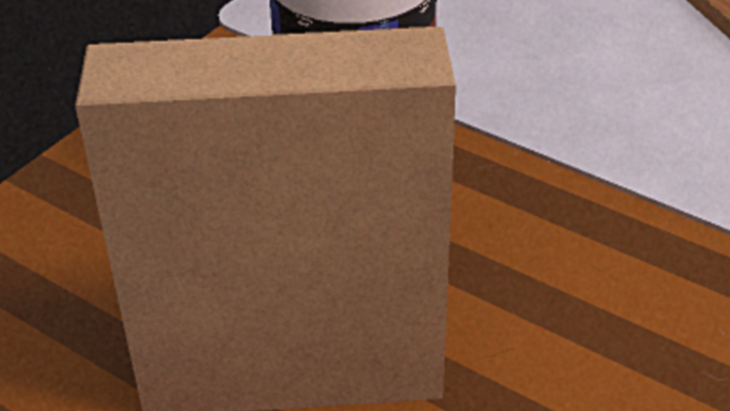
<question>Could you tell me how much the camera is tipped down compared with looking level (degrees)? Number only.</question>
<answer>42</answer>
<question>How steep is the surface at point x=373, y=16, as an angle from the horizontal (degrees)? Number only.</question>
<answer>89</answer>
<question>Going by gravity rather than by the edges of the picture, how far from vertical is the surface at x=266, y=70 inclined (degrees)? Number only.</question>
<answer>90</answer>
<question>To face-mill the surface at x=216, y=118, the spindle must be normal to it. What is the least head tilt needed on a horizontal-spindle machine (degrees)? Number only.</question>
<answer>0</answer>
